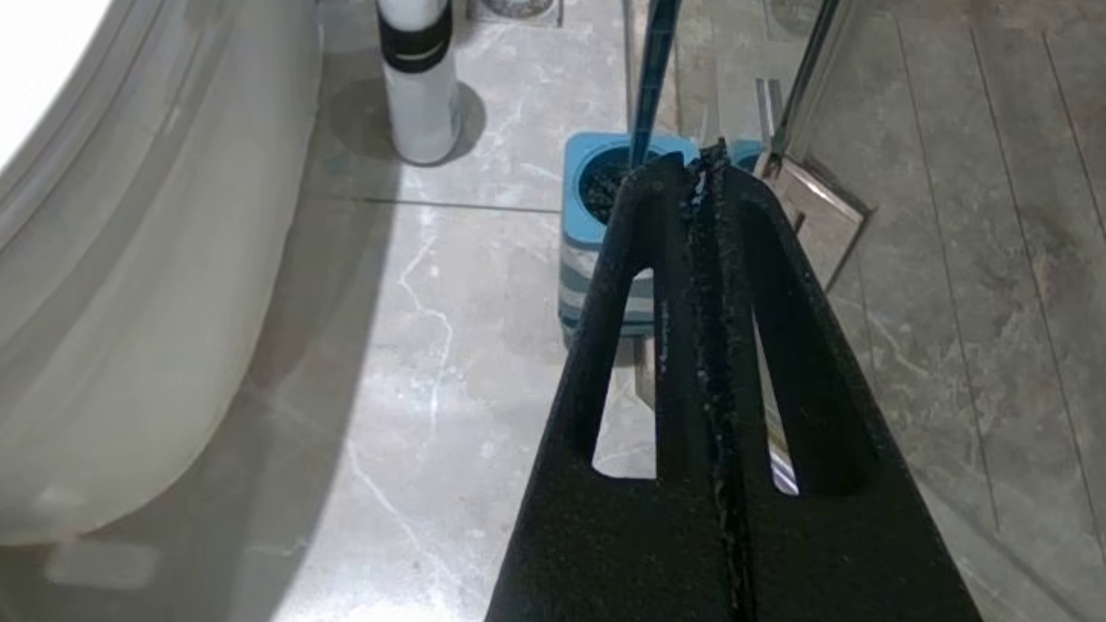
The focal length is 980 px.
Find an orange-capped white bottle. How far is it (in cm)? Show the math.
Location: (416, 31)
Opposite edges: (378, 25), (453, 21)
Apparent size = sqrt((453 - 378)^2 + (25 - 21)^2) = 75 px
Real size ≈ 5.9 cm
Depth = focal length * real size / apparent size = 980 * 5.9 / 75 = 77.1 cm
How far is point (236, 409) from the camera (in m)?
0.777
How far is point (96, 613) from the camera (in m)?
0.694
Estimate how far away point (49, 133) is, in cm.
38.7
